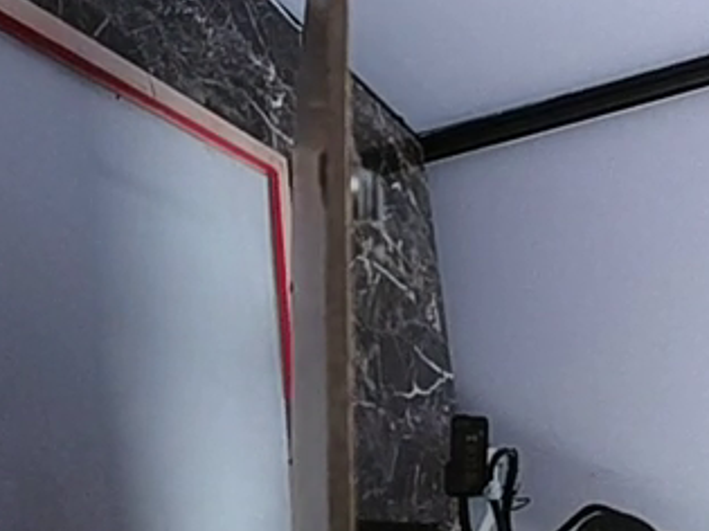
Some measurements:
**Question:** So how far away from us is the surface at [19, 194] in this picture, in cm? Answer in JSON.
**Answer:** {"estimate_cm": 34.7}

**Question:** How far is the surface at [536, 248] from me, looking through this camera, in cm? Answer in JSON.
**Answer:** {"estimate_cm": 96.0}

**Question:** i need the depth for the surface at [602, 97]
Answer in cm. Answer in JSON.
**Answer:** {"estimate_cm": 94.1}

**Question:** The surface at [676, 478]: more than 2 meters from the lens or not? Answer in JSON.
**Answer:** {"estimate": false}

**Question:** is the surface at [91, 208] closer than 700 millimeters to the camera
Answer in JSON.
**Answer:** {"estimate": true}

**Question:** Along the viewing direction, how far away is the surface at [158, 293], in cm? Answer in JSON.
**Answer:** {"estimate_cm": 43.4}

